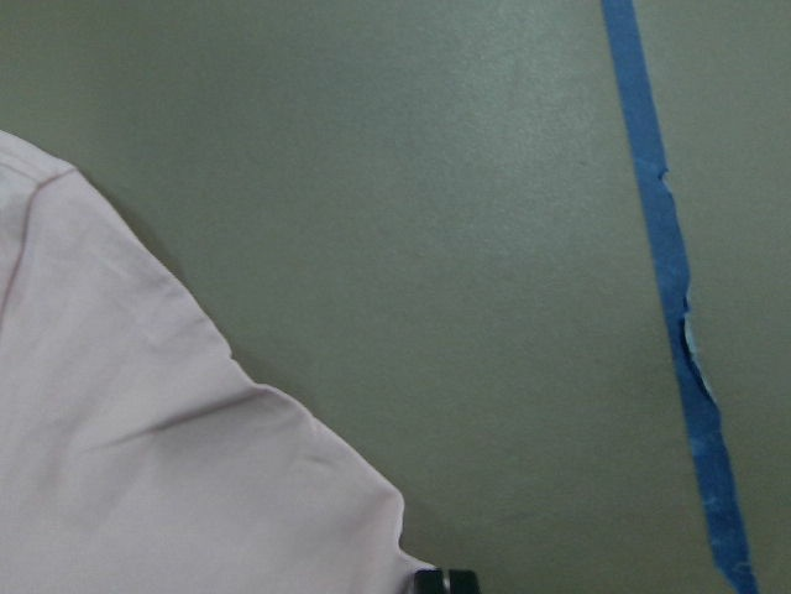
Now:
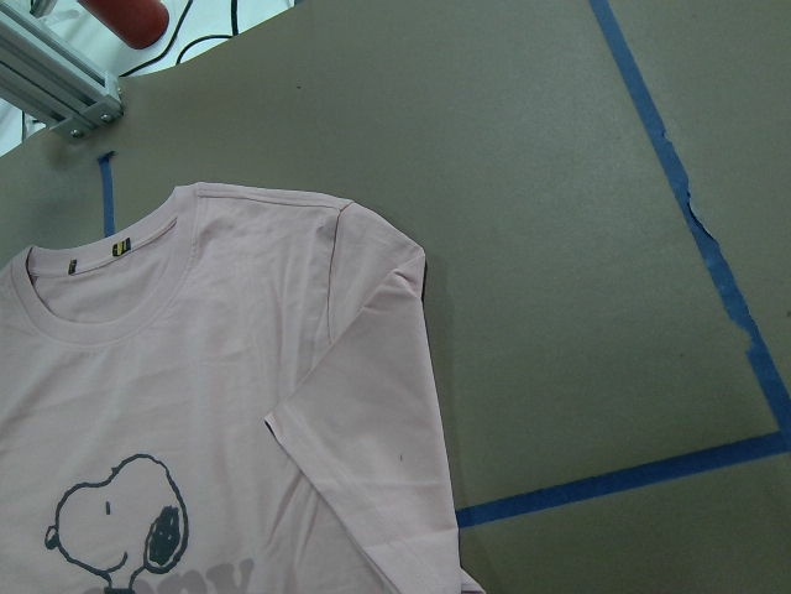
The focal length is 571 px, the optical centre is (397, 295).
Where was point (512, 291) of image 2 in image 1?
[337, 421]
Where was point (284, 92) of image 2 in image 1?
out of view
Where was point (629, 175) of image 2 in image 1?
[588, 240]
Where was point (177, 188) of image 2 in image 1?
out of view
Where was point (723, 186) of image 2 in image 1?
[748, 302]
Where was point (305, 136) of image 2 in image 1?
[12, 16]
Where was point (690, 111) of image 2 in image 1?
[715, 143]
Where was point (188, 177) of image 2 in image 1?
out of view
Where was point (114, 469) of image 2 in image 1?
out of view
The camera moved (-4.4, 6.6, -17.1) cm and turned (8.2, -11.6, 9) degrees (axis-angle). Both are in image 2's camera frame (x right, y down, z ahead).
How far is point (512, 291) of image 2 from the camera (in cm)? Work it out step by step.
In image 1: (337, 421)
Lens distortion: small
With the camera's turn undone = (337, 421) rotated by (-8.2, 11.6, -9) degrees = (481, 510)
Disparity in y = 510 - 291 = 219 px
Pixels from centre = 510 - 295 = 215 px
Depth = (focal length · move down - pixels from centre · move ahead) / disparity = (571 · 6.6 - 215 · (-17.1)) / 219 = (3768.6 - (-3676.5)) / 219 = 7445.1 / 219 = 34.0 cm
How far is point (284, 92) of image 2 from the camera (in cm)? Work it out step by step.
In image 1: out of view, so can't triangulate
Depth by eye ≈ 44.3 cm
